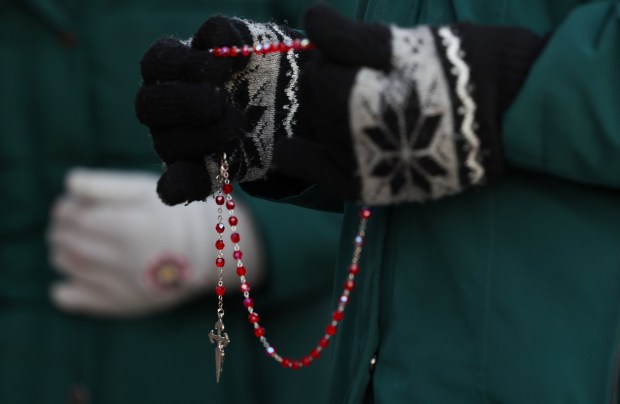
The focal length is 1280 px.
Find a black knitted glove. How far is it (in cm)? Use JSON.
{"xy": [406, 106], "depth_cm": 58.2}
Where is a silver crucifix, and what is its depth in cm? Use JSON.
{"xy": [219, 347], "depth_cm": 72.0}
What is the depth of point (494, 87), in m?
0.584
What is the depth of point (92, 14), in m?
1.044
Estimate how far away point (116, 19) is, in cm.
104.2
